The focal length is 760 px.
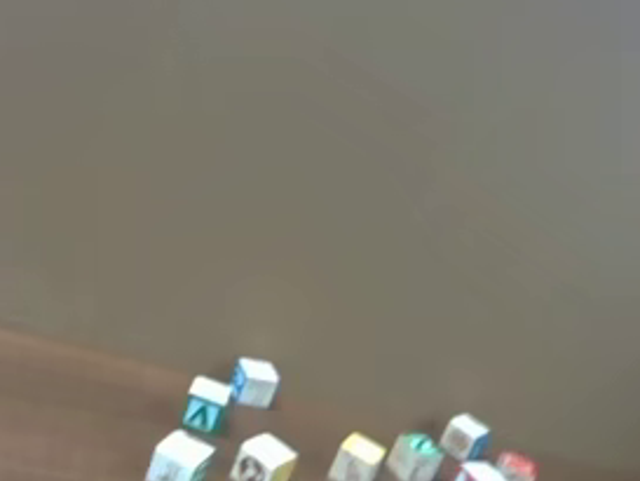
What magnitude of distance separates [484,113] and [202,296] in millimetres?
277

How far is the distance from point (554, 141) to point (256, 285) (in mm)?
280

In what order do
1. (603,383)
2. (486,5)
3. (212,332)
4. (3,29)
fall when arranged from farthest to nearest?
(603,383) → (212,332) → (486,5) → (3,29)

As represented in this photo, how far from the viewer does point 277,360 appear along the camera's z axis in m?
0.677

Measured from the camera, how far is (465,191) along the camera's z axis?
25.82 inches

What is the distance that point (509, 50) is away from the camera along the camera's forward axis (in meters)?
0.619

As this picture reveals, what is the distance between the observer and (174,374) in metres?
0.640

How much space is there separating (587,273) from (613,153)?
0.370 ft

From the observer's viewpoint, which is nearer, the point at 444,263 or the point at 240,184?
the point at 240,184

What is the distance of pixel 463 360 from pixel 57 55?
17.29 inches

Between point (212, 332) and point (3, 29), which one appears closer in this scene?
point (3, 29)

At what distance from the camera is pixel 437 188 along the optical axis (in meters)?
0.650

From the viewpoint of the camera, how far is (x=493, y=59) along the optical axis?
2.032 feet

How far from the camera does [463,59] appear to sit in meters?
0.614

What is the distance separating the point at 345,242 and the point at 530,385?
9.84 inches

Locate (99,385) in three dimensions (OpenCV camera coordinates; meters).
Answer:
(-0.171, 0.113, 0.578)

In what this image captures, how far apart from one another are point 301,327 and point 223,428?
0.406ft

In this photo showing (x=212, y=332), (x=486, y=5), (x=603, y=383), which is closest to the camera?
(x=486, y=5)

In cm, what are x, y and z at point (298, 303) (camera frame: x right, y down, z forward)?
(-1.9, 5.6, 66.1)

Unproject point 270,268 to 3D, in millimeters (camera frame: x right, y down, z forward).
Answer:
(-42, 25, 644)

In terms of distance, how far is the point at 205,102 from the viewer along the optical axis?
585 millimetres

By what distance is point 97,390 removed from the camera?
1.872 feet

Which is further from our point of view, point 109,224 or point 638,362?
point 638,362
